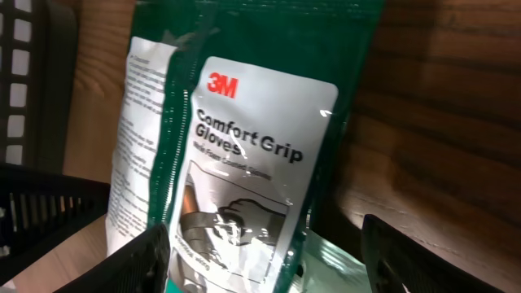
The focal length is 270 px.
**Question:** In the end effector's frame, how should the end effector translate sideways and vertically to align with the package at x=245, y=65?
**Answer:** Move 0.005 meters left and 0.057 meters up.

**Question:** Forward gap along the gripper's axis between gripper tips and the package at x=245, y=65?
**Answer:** Around 0.031 meters forward.

